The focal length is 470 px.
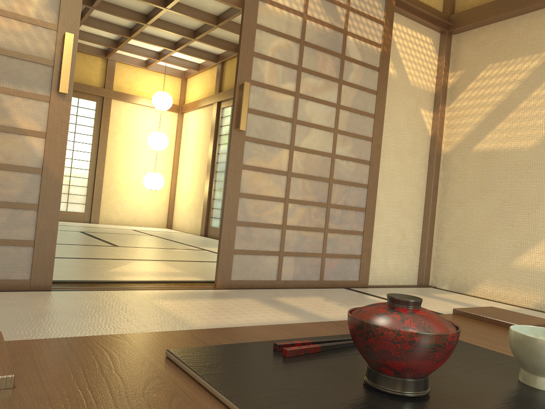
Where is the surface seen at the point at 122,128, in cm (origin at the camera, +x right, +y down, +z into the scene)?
(-271, -137, 850)

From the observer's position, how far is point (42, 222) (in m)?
2.36

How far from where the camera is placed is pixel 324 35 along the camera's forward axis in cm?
332

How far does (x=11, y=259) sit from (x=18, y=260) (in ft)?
0.09

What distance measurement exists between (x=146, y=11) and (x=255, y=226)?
4.59m

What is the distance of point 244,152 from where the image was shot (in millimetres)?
2998

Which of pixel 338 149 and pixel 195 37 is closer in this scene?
pixel 338 149

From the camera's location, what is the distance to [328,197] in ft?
11.1

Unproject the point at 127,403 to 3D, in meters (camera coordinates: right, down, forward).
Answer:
(-0.11, 0.15, 0.36)

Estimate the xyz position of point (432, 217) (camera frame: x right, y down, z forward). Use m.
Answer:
(1.40, 0.11, 4.11)

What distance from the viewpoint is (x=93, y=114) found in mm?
8226

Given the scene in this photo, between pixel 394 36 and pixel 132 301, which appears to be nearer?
pixel 132 301

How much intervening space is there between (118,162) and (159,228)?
4.63 feet

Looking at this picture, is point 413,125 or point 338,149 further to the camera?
point 413,125

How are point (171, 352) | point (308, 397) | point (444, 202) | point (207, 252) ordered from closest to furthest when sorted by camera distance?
point (308, 397) < point (171, 352) < point (444, 202) < point (207, 252)

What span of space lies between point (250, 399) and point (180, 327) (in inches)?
63.2

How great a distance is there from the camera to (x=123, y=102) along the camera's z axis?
8.50 m

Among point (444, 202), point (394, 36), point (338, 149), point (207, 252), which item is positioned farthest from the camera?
point (207, 252)

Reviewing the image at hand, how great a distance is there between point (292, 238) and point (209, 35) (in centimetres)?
479

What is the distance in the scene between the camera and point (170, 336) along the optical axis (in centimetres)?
55

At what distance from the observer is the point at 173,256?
435cm

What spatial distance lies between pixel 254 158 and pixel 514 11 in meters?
2.38

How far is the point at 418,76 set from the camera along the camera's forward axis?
4039 mm
